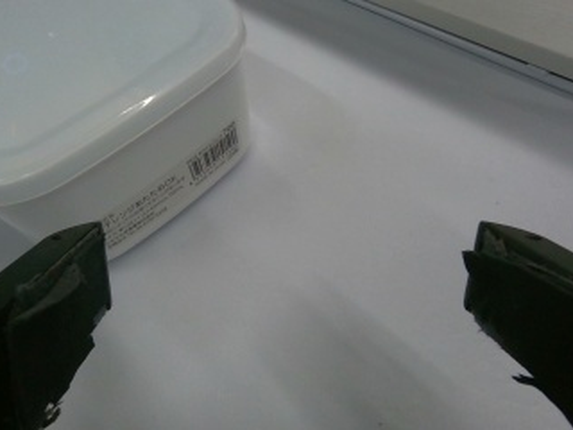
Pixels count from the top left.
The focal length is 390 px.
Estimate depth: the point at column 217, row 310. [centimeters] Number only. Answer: 14.7
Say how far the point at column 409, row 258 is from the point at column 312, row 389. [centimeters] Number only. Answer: 6.2
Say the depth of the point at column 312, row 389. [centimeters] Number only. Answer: 13.2
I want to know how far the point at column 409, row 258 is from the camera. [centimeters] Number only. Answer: 15.5
